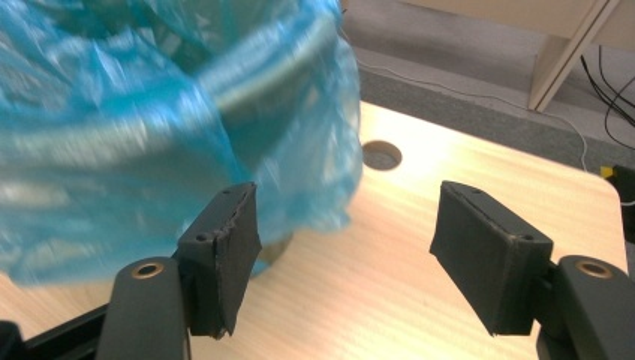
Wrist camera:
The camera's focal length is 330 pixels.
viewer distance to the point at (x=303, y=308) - 27.1cm
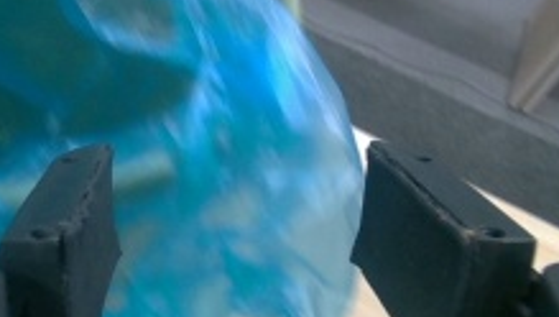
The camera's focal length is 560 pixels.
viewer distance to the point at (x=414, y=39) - 178.7cm
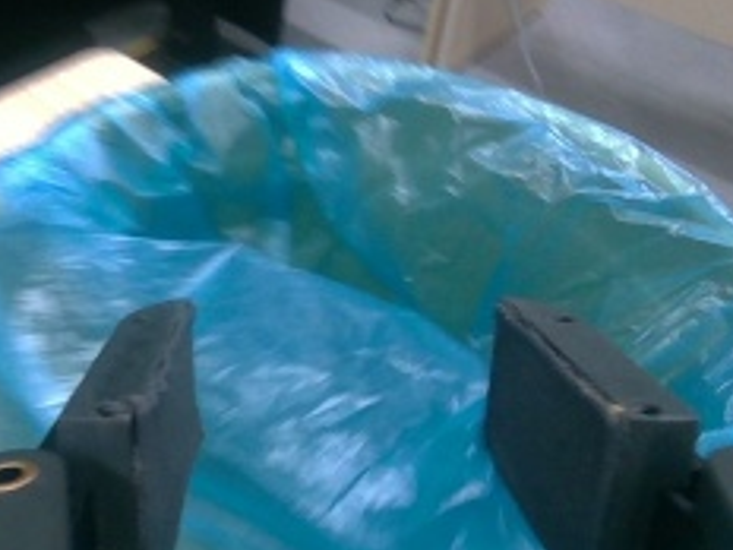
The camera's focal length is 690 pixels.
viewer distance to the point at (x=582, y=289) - 21.2cm
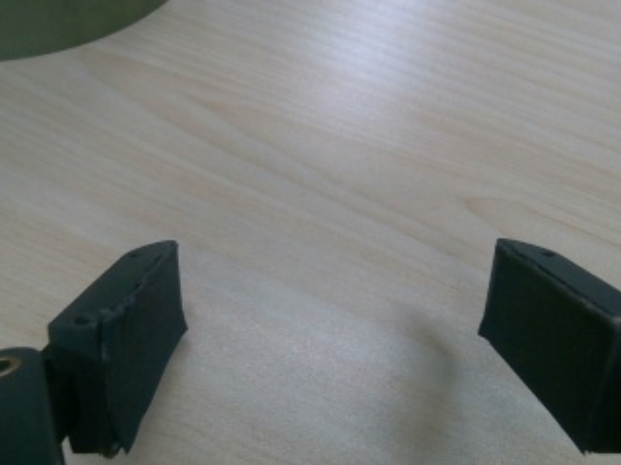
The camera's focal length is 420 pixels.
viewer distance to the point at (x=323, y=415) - 10.3cm
